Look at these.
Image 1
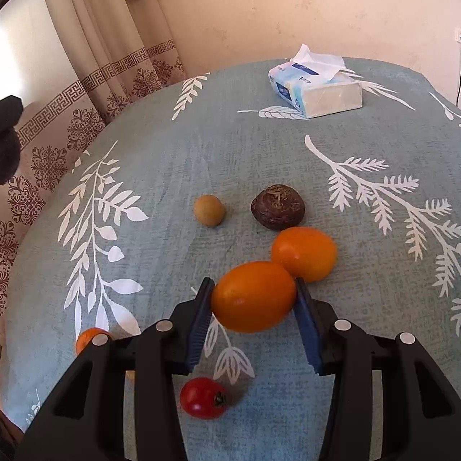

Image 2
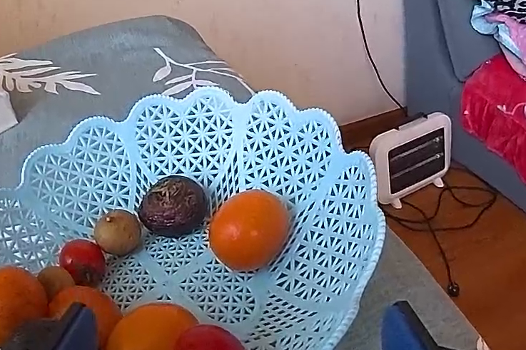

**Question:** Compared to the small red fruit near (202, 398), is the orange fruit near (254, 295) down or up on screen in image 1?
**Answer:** up

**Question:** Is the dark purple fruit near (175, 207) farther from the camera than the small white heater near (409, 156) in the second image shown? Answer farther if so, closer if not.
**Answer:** closer

